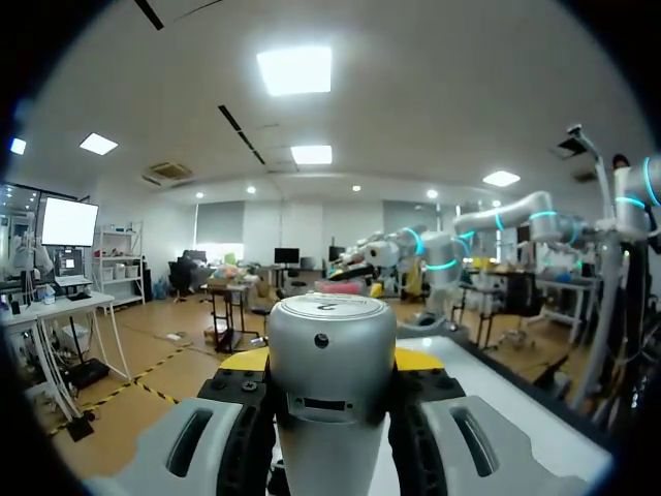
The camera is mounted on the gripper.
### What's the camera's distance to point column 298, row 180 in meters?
4.12 m

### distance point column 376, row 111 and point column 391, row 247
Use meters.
2.16 m

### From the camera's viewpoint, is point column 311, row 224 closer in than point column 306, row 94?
no

